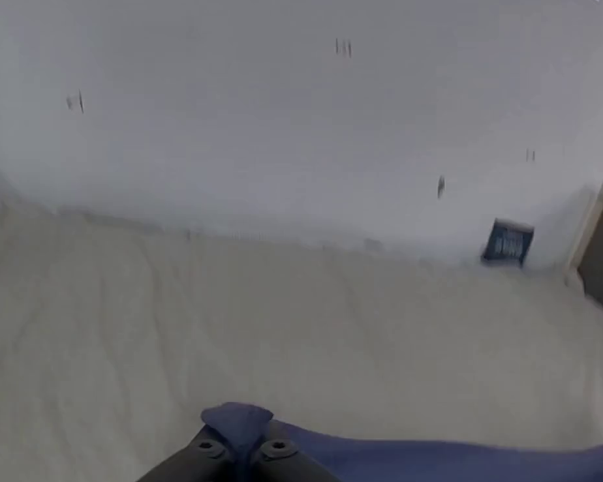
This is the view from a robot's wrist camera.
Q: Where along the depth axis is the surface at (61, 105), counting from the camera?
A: Maybe 0.787 metres.
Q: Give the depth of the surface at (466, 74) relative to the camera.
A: The depth is 0.859 metres.
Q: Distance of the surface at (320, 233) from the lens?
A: Estimated at 1.018 metres.
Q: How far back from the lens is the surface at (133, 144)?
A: Its depth is about 0.860 metres.
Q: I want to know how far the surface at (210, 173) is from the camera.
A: Looks like 0.915 metres.
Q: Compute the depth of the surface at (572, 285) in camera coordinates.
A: It's roughly 1.010 metres from the lens.
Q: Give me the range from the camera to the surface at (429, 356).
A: Looks like 0.608 metres.
